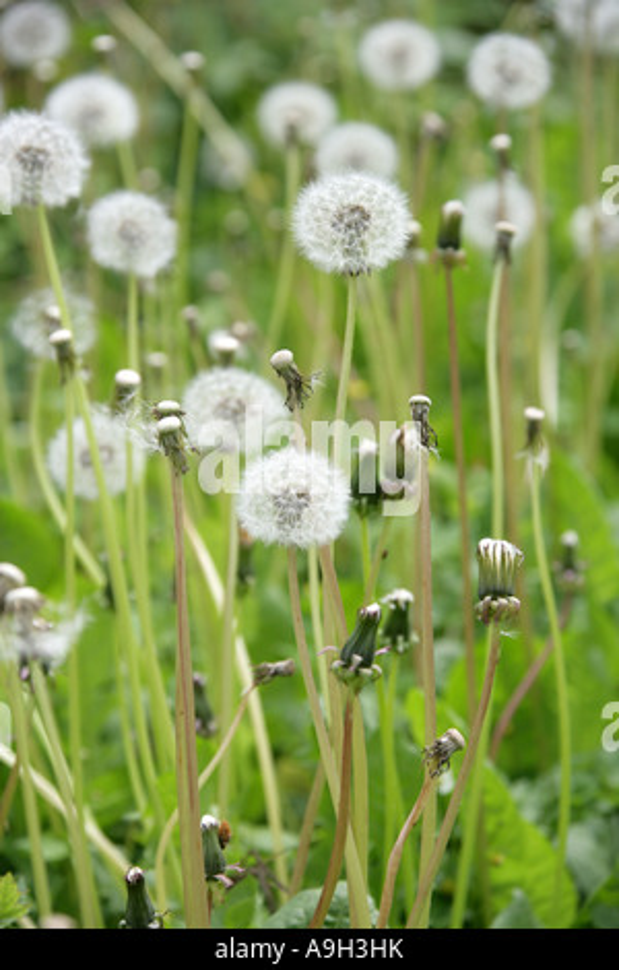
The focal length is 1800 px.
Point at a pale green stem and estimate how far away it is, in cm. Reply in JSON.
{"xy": [428, 659], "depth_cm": 65.8}
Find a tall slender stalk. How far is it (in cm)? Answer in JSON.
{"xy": [560, 680], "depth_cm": 74.6}
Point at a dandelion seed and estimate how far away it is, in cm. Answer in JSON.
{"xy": [351, 223], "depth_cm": 67.6}
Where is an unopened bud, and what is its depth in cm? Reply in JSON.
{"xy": [450, 234], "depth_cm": 76.9}
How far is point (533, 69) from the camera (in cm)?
101.1
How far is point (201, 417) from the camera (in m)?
0.744
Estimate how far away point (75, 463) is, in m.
0.835
